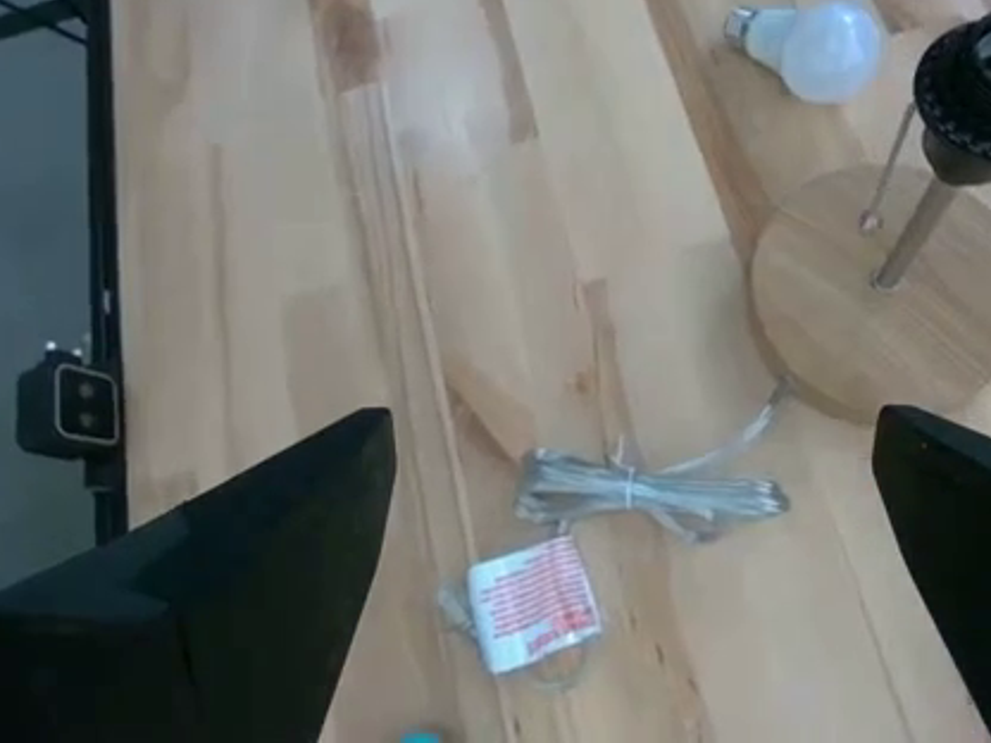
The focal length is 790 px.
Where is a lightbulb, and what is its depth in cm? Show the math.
Location: (815, 44)
Endpoints: (749, 53), (880, 53)
Size in pixels = 880 - 749 = 131 px
Actual size ≈ 7.9 cm
Distance = focal length * actual size / size in pixels = 790 * 7.9 / 131 = 47.6 cm
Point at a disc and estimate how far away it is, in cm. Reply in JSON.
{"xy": [873, 348], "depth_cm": 39.7}
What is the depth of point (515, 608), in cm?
38.3
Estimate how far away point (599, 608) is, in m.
0.405
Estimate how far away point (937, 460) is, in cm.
9.2
